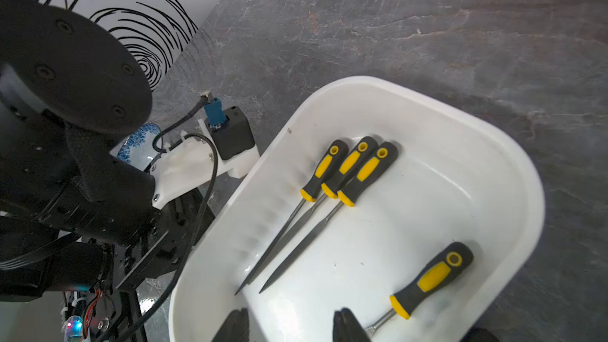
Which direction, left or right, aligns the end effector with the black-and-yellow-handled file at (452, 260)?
right
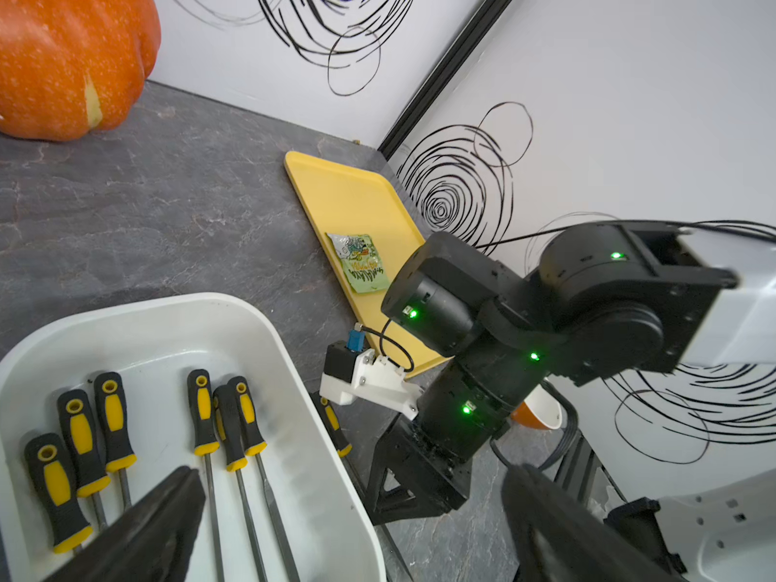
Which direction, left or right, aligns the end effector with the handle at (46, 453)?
left
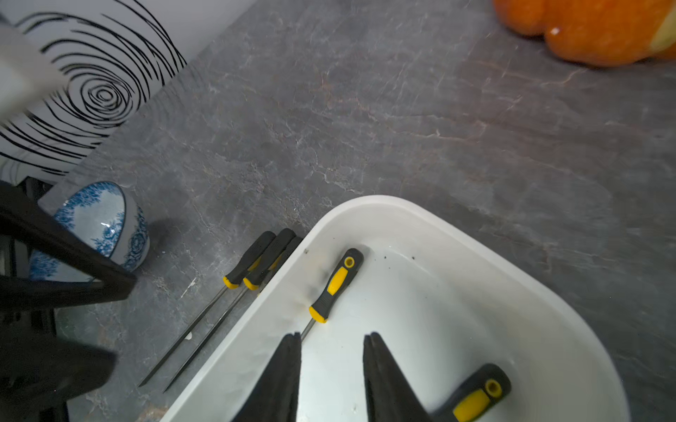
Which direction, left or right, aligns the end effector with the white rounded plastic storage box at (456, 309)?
right
